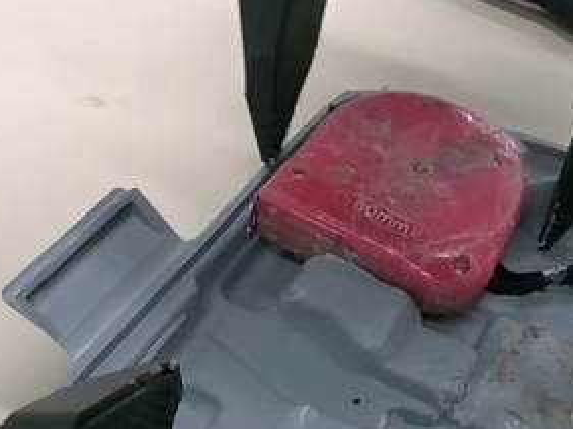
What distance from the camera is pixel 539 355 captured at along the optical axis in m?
0.188

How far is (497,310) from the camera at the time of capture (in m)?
0.198

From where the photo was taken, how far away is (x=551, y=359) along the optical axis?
18.7 cm

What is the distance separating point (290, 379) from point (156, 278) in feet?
0.131

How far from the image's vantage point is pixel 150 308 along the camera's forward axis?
0.191 metres

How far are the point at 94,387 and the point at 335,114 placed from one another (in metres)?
0.150

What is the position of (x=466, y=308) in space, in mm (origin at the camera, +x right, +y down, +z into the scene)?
(44, 23, 194)

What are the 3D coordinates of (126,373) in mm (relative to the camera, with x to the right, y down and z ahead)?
(-19, 19, 98)

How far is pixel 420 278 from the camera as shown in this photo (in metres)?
0.189

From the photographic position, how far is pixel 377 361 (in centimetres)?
18.2

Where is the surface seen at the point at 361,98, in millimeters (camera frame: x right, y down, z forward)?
(21, -32, 231)

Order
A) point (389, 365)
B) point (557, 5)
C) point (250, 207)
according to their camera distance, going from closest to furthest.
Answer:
point (389, 365), point (250, 207), point (557, 5)

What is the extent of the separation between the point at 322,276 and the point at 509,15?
188mm

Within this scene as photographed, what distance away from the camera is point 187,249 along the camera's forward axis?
200 mm

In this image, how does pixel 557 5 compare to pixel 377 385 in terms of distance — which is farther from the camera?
pixel 557 5

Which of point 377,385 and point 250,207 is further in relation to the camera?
point 250,207

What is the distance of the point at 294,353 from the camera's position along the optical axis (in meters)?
0.193

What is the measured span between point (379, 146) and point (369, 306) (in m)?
0.049

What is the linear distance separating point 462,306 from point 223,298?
0.060 metres

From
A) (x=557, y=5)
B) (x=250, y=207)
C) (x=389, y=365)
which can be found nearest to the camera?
(x=389, y=365)

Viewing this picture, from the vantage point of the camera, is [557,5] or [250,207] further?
[557,5]

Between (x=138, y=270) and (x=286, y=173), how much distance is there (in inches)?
1.80

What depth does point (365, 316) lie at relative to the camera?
187 millimetres
